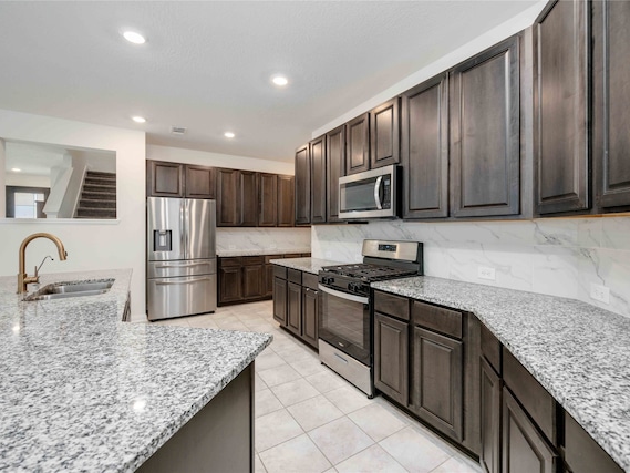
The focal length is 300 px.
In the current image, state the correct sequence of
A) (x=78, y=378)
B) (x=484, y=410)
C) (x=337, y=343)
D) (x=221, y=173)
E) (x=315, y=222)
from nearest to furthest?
(x=78, y=378) < (x=484, y=410) < (x=337, y=343) < (x=315, y=222) < (x=221, y=173)

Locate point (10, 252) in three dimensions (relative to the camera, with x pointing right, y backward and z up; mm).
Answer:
(-3431, -3564, -175)

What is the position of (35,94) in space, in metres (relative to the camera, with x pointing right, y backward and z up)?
(-2.78, -3.13, 1.42)

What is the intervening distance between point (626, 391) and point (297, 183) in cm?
354

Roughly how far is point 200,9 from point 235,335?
197 cm

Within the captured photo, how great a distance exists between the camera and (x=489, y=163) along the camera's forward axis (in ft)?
5.76

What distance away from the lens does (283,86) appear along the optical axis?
288cm

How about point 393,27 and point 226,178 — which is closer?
point 393,27

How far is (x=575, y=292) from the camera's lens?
1648mm

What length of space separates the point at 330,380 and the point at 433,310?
132 cm

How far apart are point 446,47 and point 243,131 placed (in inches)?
111

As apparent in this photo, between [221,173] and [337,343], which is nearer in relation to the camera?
[337,343]

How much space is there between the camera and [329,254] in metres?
3.91

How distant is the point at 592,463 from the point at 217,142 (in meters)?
5.06

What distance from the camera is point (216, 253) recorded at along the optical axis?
4.97 meters

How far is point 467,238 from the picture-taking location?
2.24 m

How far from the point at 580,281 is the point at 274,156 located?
5.01 m

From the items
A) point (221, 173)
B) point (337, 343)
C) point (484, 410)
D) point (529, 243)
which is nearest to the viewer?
point (484, 410)

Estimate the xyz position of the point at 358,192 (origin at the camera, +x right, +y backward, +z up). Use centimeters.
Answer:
(41, -279, 42)

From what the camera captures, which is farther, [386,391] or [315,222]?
[315,222]

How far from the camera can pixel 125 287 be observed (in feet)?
7.19

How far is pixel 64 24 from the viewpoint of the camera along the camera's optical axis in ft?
6.82

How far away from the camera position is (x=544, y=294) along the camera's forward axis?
5.81 ft
